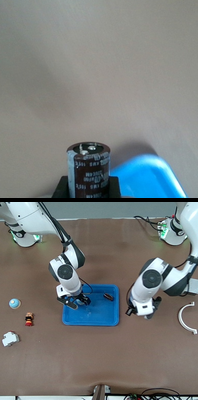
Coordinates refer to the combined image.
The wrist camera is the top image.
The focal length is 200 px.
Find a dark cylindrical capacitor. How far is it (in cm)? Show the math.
Pixel: (88, 179)
Endpoints: (68, 180), (108, 180)
Span in the image = 108 - 68 = 40 px
True span ≈ 2.9 cm
Distance from the camera = focal length × true span / span in the image = 200 × 2.9 / 40 = 14.5 cm
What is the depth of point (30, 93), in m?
0.26
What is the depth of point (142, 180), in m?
0.29
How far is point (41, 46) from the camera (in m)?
0.25
